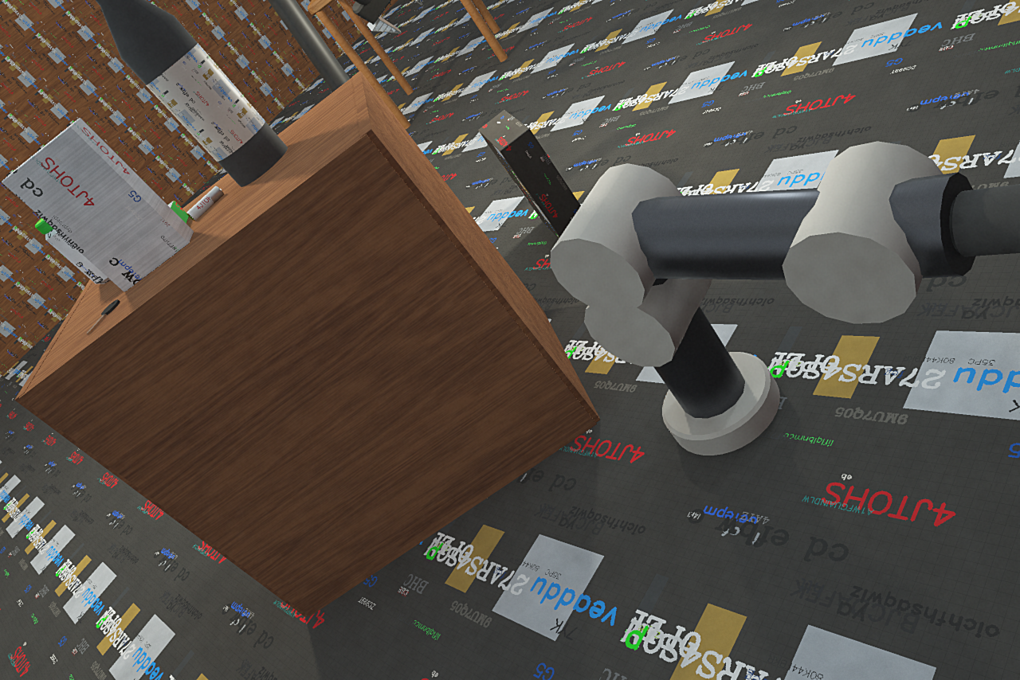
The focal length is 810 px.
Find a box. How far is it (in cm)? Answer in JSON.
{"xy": [100, 205], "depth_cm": 88.6}
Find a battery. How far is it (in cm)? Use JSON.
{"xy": [205, 203], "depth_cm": 99.7}
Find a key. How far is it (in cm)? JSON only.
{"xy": [104, 314], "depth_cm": 90.5}
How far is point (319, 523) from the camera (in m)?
1.023
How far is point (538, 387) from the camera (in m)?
0.990
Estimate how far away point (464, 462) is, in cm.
102.2
